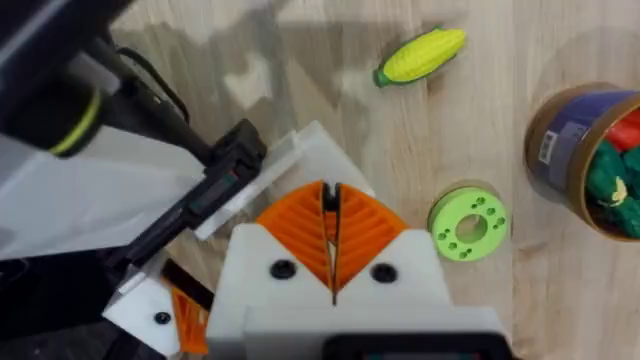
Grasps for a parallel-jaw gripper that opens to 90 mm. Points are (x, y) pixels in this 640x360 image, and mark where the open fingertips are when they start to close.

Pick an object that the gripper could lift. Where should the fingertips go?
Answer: [[405, 28], [426, 83]]

